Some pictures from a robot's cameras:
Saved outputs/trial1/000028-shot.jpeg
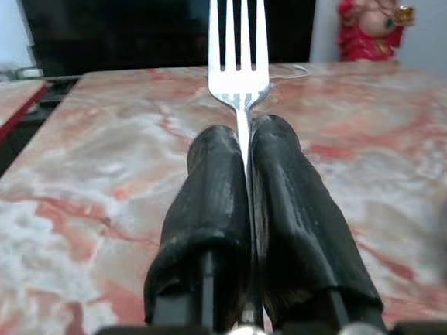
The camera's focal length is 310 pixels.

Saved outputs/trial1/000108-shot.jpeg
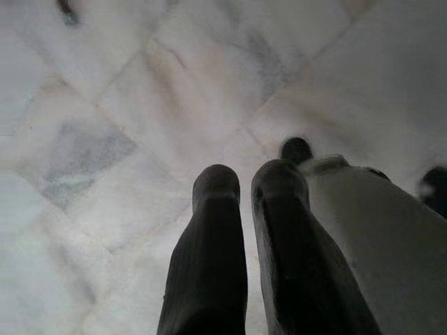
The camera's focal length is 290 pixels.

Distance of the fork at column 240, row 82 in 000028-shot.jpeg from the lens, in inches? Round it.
Maybe 5 inches.
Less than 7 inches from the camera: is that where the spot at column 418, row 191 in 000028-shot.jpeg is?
no
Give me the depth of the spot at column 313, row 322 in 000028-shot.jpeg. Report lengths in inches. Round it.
Estimated at 3 inches.
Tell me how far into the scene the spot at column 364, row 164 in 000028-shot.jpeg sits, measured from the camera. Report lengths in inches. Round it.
The depth is 15 inches.
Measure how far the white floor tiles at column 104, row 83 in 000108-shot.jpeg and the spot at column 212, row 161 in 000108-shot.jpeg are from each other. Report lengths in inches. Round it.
That's roughly 11 inches.
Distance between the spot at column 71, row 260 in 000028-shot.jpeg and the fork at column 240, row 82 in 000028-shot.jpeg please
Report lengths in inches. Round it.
Approximately 9 inches.
